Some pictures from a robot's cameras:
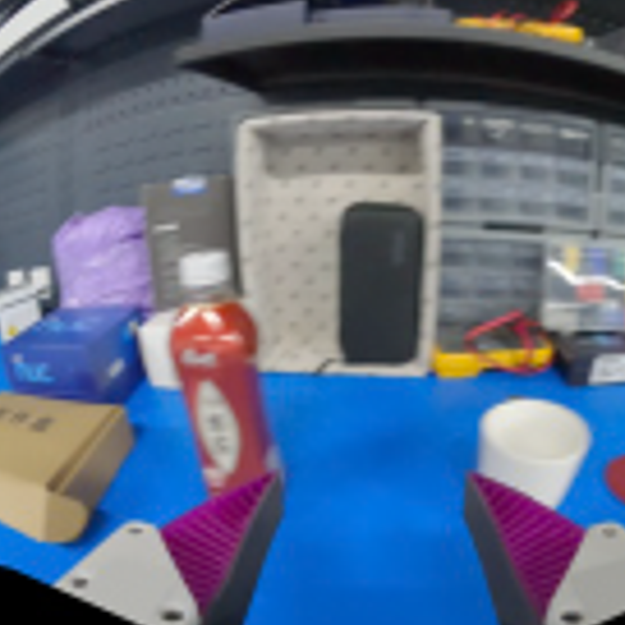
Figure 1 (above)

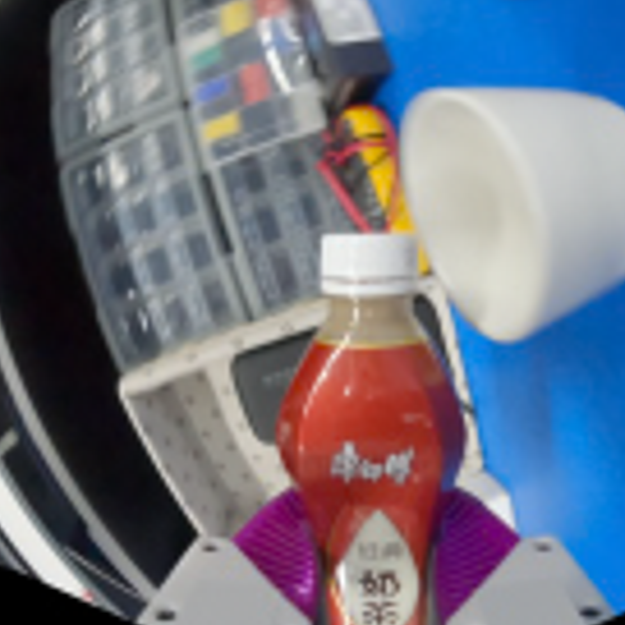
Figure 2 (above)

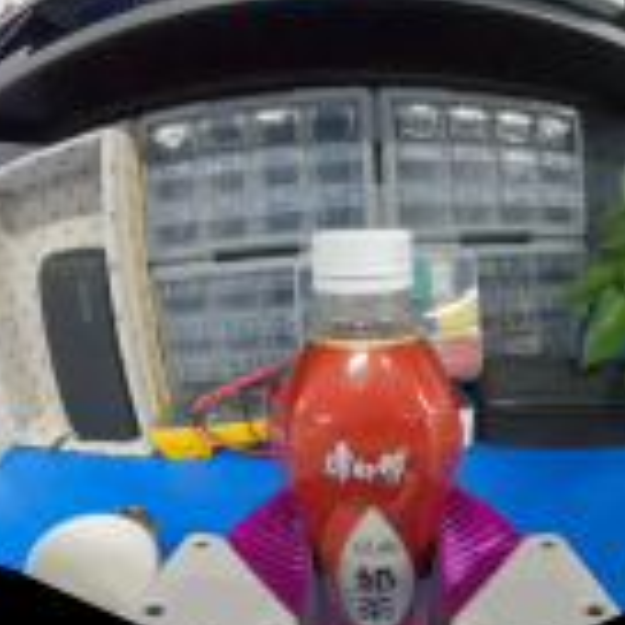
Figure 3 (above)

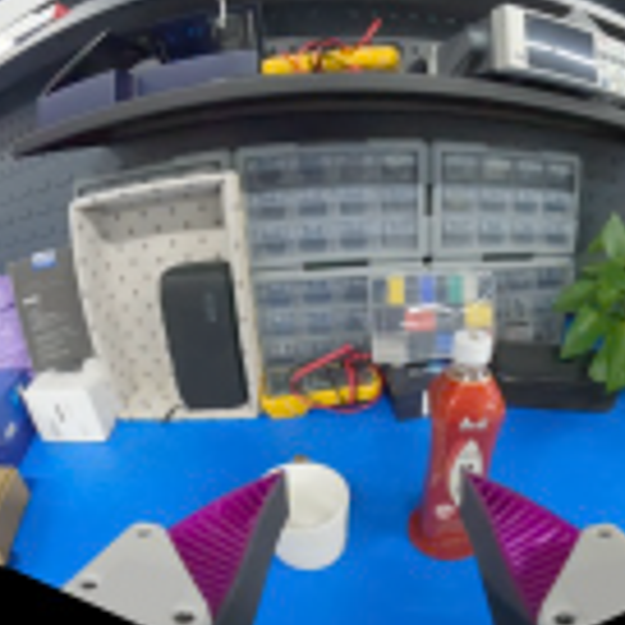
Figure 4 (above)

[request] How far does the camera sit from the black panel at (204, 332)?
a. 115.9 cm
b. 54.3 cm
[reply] b.
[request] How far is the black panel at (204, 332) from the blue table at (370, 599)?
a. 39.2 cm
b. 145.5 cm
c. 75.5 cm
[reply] a.
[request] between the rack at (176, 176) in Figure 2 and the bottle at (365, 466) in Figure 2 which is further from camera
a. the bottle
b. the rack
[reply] b.
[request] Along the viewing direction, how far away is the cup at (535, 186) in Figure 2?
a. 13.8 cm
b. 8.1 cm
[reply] b.
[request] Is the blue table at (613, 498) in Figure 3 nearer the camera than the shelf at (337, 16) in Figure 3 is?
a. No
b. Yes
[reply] b.
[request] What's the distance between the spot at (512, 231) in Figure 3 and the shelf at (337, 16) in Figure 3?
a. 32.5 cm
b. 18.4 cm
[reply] a.
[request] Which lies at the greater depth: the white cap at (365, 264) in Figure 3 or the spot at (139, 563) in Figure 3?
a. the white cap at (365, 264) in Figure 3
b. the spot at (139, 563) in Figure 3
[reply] b.
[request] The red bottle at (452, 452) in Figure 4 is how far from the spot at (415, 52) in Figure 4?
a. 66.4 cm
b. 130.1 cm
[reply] a.
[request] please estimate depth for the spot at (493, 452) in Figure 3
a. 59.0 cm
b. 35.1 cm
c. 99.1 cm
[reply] b.
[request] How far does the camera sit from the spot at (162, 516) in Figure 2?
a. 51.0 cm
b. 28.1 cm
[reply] a.
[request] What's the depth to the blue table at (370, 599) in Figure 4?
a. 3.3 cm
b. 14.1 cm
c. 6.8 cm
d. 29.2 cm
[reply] d.
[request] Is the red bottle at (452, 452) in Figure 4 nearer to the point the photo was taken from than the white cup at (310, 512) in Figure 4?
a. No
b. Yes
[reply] b.
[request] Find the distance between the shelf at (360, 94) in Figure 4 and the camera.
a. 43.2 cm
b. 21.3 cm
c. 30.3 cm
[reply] a.
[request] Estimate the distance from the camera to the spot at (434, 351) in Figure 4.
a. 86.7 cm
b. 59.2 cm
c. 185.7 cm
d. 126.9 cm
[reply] b.
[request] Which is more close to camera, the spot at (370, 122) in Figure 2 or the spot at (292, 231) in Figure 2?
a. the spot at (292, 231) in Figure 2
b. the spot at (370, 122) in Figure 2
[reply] b.
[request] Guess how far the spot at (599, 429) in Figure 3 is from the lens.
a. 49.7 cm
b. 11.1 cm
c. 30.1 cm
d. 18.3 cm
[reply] c.
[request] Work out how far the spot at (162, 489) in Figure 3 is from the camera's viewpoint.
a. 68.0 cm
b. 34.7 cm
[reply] b.
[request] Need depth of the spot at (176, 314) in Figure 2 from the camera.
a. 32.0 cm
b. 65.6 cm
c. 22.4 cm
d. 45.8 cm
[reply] d.
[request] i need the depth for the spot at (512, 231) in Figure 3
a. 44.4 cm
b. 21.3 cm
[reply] a.
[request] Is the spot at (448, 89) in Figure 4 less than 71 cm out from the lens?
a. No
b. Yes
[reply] b.
